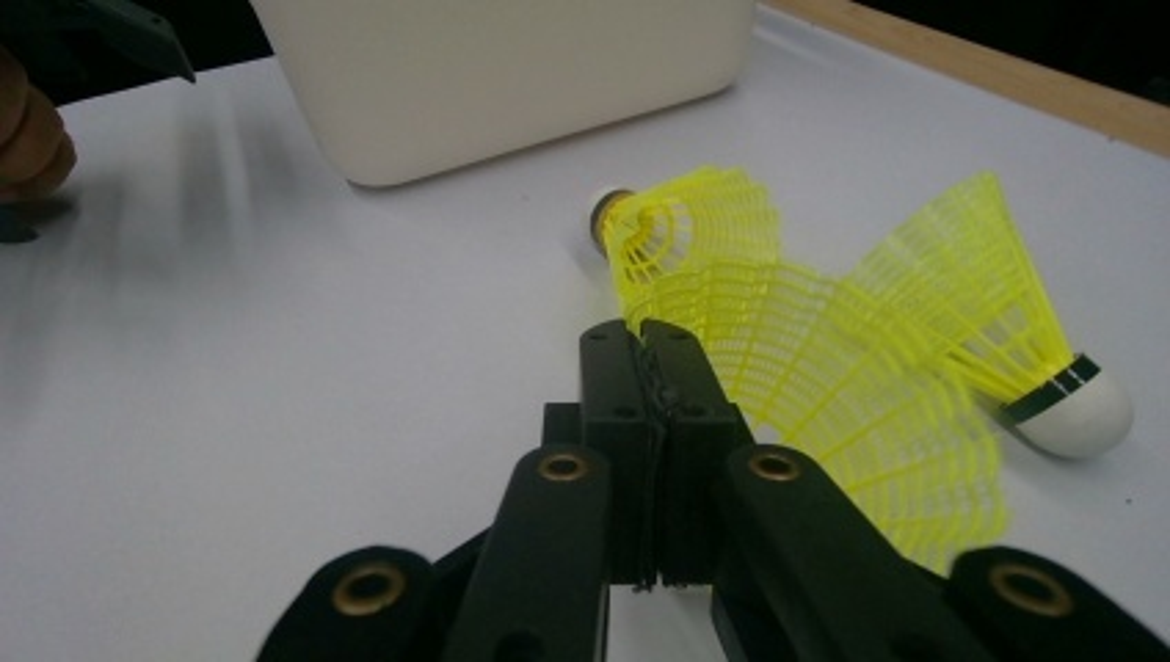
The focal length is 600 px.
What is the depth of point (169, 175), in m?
0.330
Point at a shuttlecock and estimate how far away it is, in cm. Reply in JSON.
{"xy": [947, 271], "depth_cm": 17.0}
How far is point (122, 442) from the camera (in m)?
0.207
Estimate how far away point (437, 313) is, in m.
0.240
